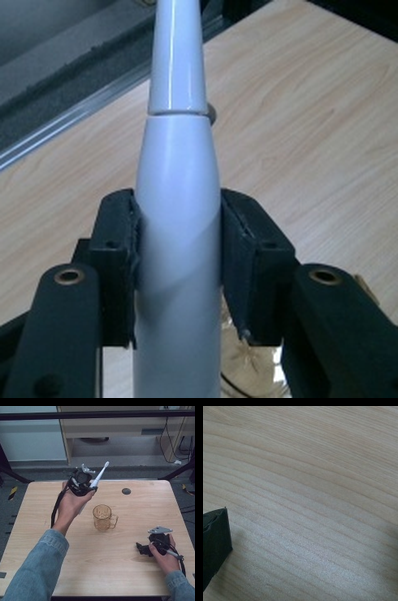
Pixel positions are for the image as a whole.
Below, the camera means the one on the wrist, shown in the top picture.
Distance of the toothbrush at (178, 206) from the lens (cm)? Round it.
9
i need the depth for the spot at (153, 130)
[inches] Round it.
4
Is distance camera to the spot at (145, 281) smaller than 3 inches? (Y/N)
N
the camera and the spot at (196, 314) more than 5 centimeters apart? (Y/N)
Y
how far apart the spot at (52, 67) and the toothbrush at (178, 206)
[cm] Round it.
142
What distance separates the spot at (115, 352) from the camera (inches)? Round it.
11
